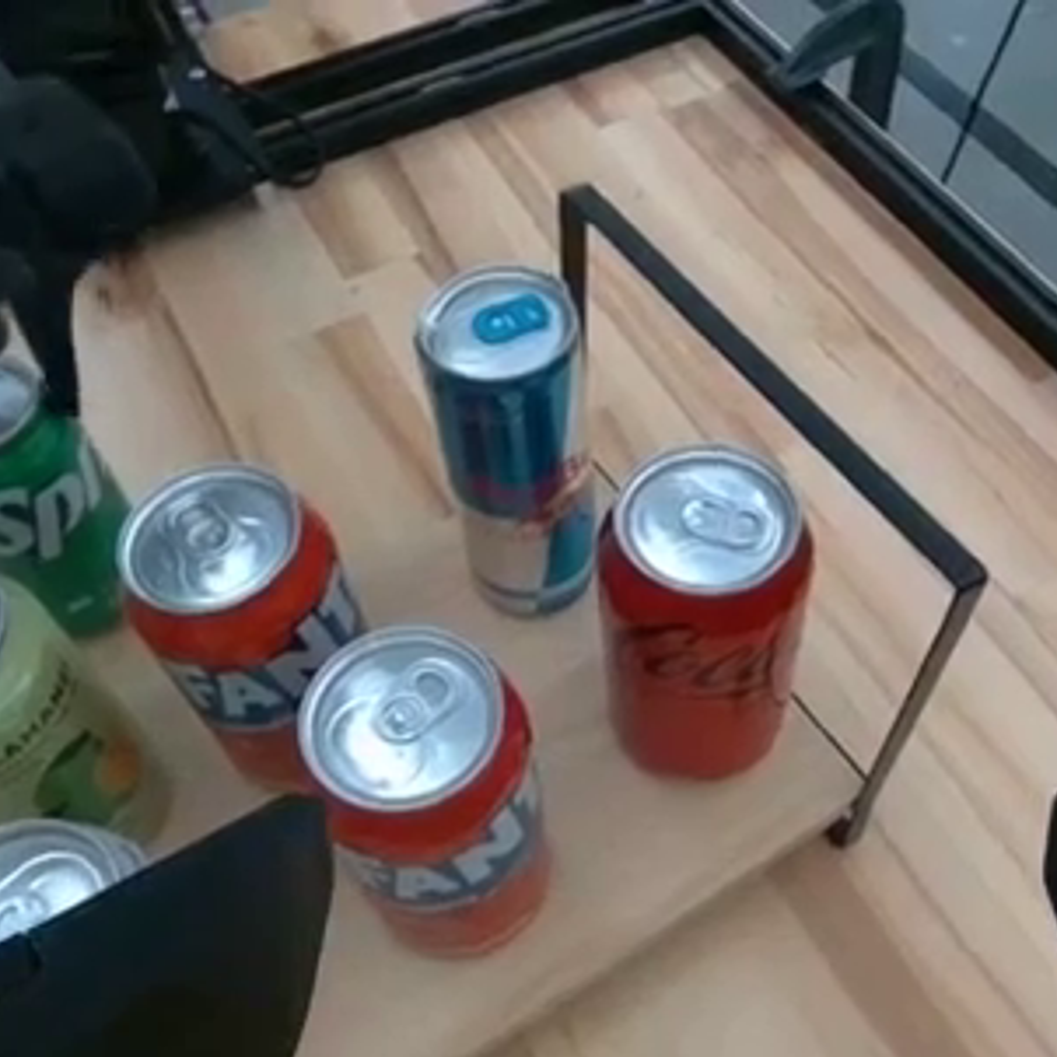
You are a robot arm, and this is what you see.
What's the grasp width for the red can at (701,537)? (Unit: cm) 6.0 cm
nearer the camera? the slim blue can at (502,327) or the red-white can at (414,715) The red-white can
Could you estimate how far the red can at (701,537) is from the camera? (Unit: cm) 33.0 cm
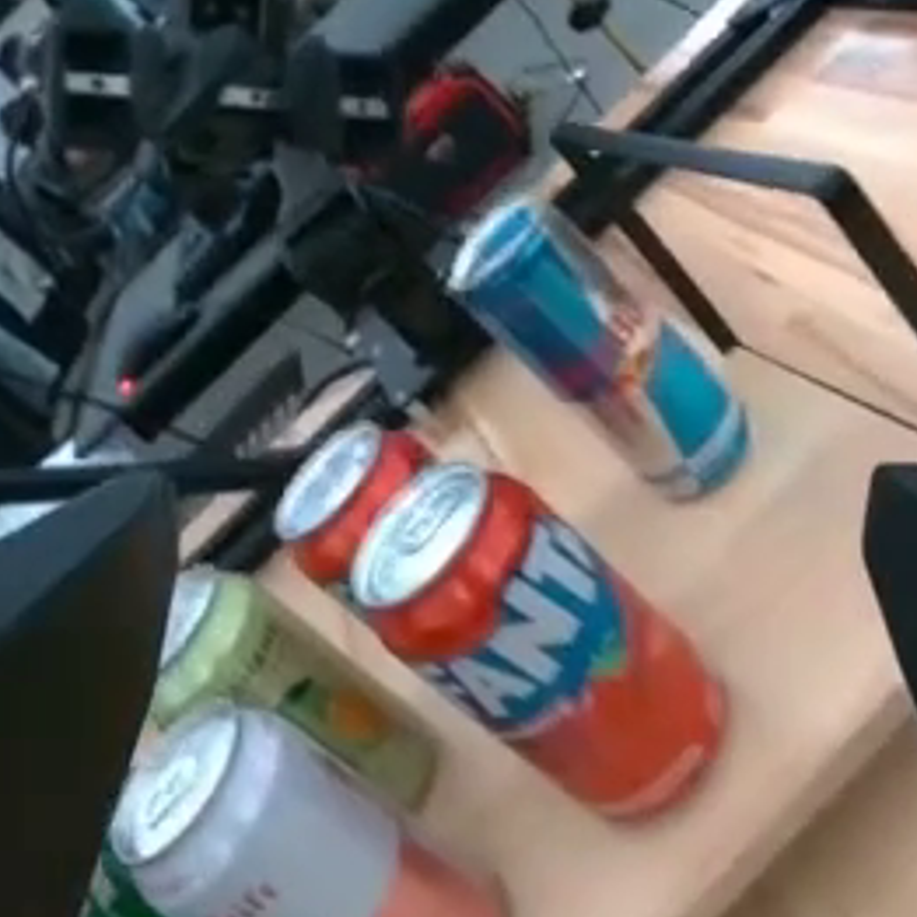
What's the grasp width for the slim blue-and-silver can at (621,358)? (Unit: cm) 4.7 cm
nearer the camera? the red can at (495,603) or the slim blue-and-silver can at (621,358) The red can
Could you estimate how far the green can at (246,656) is from the camera? (Unit: cm) 42.2 cm
